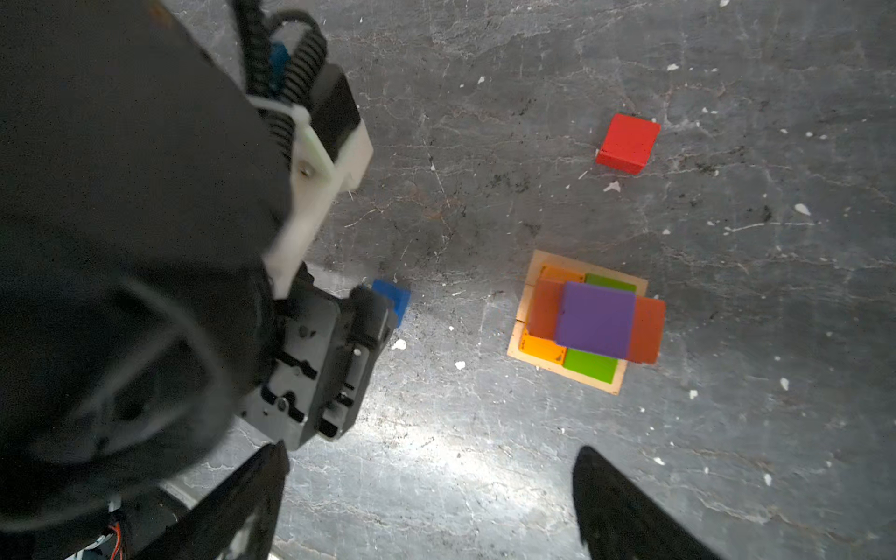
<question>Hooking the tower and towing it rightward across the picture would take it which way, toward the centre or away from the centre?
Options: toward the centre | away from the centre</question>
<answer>away from the centre</answer>
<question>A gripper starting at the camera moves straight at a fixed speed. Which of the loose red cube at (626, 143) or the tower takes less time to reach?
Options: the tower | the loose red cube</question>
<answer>the tower</answer>
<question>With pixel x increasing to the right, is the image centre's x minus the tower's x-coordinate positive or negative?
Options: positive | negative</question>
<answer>negative</answer>
